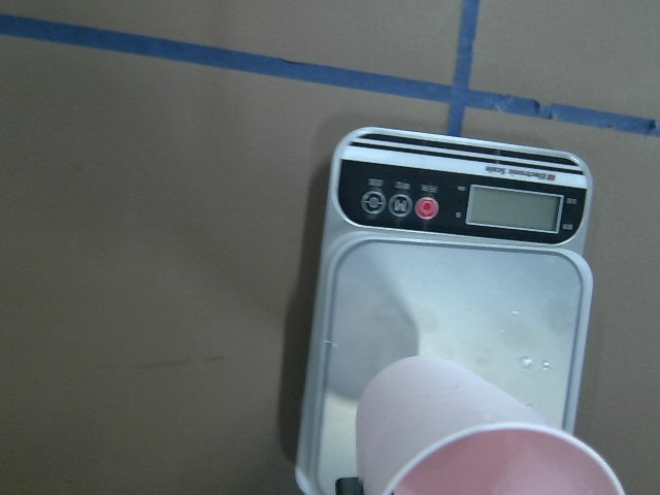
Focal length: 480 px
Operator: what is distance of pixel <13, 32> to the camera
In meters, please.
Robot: about 0.236 meters
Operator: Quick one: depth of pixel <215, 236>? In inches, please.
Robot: about 10.3 inches
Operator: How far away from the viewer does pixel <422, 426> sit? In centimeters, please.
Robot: about 15.7 centimeters
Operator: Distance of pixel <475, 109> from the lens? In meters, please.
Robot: about 0.275 meters
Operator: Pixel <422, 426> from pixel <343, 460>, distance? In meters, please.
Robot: about 0.109 meters
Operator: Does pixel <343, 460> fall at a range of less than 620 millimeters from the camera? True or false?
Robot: true
